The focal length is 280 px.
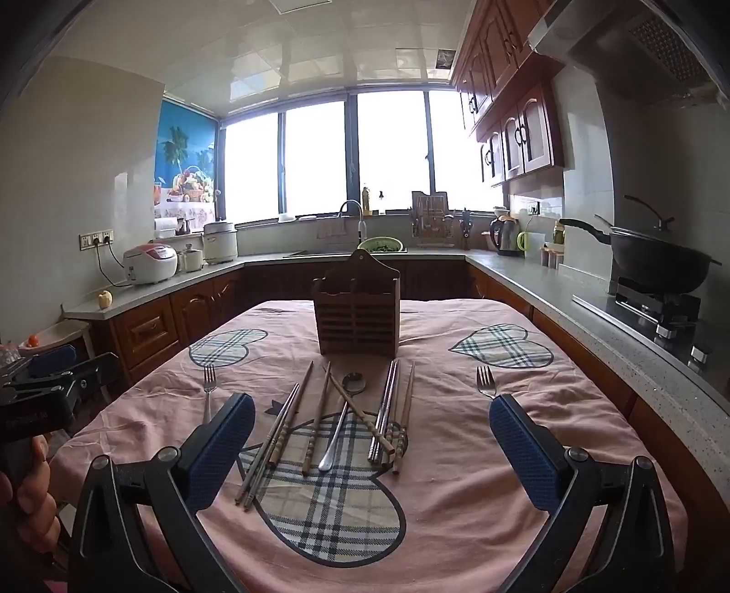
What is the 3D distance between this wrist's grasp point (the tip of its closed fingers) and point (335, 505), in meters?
0.150

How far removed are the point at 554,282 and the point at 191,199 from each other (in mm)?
2435

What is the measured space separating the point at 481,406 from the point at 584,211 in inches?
34.28

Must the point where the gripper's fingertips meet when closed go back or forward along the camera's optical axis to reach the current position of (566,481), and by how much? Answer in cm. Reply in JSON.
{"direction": "back", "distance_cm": 7.4}

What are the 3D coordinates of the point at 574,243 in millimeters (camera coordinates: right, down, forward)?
(753, -254, 814)

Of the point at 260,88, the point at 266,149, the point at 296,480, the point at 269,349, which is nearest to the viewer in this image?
the point at 296,480

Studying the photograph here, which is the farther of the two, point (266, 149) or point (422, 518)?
point (266, 149)

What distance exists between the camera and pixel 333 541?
16.3cm

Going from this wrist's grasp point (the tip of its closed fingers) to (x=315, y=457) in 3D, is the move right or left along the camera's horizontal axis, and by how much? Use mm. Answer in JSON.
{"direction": "left", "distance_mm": 58}

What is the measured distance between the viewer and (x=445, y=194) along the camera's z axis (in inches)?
72.41

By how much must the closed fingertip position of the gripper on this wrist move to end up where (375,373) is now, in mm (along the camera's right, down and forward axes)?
(6, 55, 289)

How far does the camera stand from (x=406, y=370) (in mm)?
426

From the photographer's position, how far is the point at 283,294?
5.769ft

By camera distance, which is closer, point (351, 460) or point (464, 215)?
point (351, 460)

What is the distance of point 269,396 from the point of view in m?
0.360

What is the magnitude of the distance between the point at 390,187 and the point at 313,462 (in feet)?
7.123

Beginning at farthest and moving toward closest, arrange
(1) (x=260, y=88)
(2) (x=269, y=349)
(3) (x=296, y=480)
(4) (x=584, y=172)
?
(1) (x=260, y=88), (4) (x=584, y=172), (2) (x=269, y=349), (3) (x=296, y=480)

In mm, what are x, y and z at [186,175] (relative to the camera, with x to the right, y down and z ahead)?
(-1468, -1096, 1688)

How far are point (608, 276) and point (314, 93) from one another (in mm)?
2468

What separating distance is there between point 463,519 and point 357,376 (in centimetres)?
24.9

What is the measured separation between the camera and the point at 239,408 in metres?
0.094

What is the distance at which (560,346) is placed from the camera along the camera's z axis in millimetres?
494

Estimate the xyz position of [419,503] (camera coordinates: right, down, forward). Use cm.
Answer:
(4.2, 16.3, 19.7)

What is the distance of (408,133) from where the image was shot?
6.344 feet

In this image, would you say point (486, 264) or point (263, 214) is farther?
point (263, 214)

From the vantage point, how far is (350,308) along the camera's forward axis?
459mm

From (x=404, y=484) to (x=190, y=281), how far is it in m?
1.356
